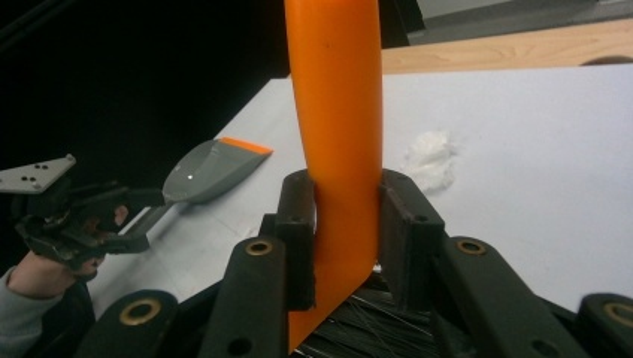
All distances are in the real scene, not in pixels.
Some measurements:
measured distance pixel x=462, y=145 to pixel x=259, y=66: 34.4 inches
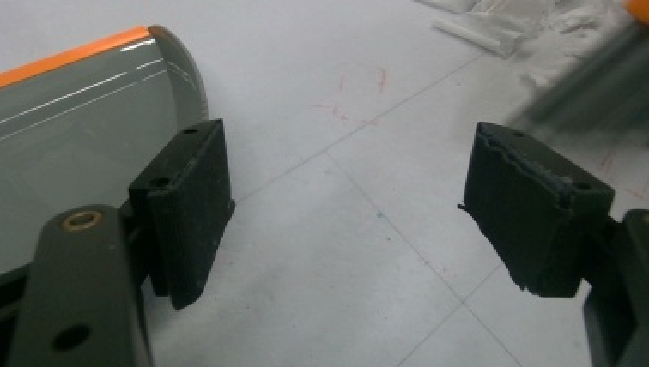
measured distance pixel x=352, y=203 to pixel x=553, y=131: 4.8 inches
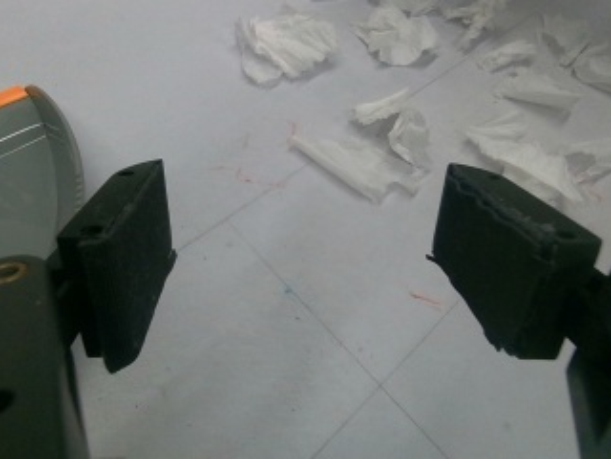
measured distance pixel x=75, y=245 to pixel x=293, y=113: 6.5 inches
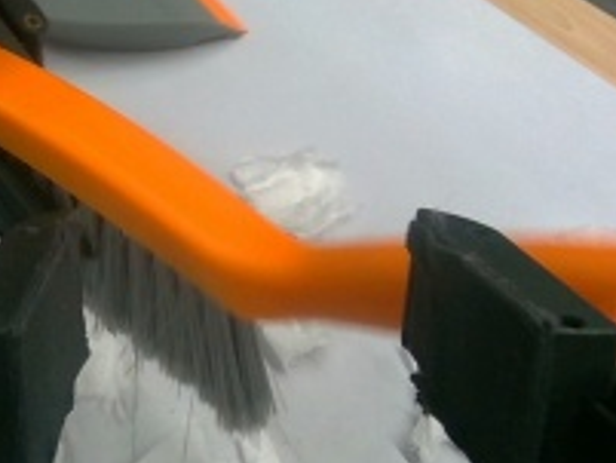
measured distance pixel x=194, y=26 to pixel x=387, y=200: 6.6 inches
